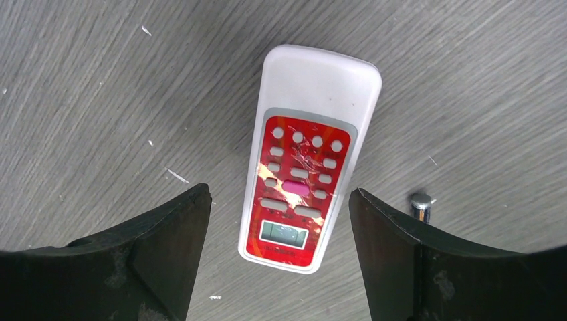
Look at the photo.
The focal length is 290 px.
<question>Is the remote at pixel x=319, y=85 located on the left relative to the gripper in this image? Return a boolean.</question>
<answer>False</answer>
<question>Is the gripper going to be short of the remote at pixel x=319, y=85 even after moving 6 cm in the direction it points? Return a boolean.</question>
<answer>False</answer>
